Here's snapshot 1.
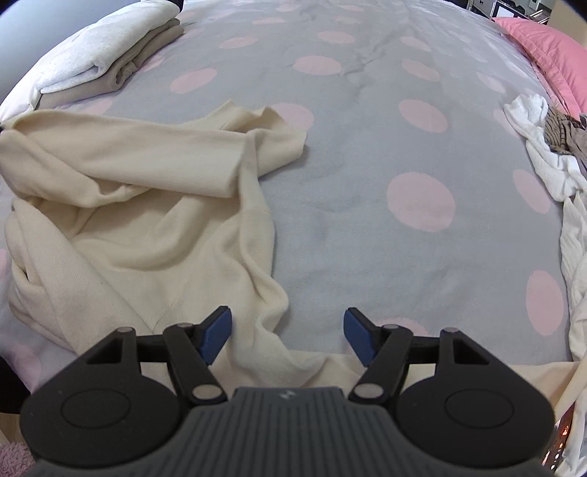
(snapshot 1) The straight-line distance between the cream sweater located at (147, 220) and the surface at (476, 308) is 28.5 cm.
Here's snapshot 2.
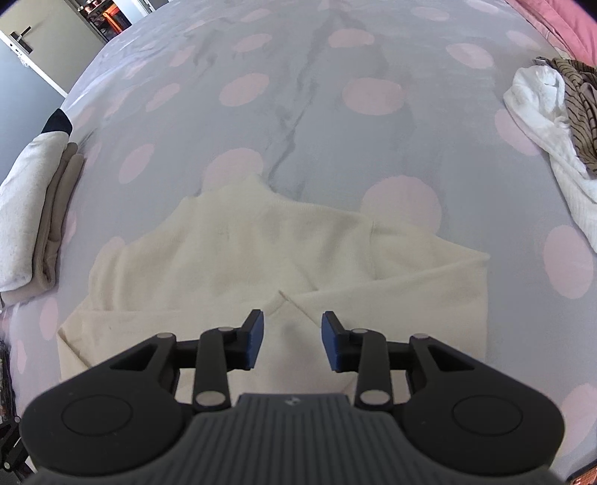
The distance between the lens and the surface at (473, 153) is 21.9 cm.
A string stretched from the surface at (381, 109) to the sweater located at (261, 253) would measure 19.9 cm.
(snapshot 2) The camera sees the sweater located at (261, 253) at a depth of 24.2 cm.
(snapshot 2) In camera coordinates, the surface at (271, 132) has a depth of 29.0 cm.
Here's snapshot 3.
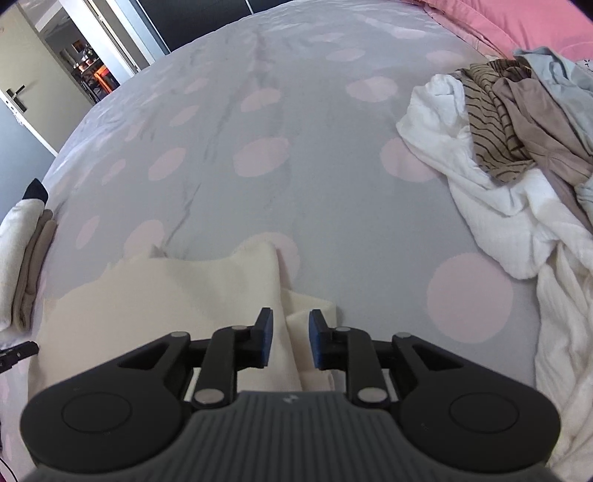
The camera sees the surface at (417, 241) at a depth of 20.9 cm.
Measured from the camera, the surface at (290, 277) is 23.1 cm away.
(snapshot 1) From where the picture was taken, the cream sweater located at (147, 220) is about 20.2 cm away.
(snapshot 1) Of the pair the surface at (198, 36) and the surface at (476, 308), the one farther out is the surface at (198, 36).
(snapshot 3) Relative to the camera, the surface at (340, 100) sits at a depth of 33.5 cm.
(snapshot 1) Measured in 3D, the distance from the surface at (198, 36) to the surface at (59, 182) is 46.8 cm.
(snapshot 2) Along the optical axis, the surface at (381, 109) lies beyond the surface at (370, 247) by 4.8 cm.
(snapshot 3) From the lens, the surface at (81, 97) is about 168.5 cm away.
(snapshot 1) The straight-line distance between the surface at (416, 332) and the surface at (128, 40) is 59.6 cm.
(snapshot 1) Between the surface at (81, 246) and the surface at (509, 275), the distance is 39.3 cm.
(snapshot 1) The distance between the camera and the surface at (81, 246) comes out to 18.9 cm.
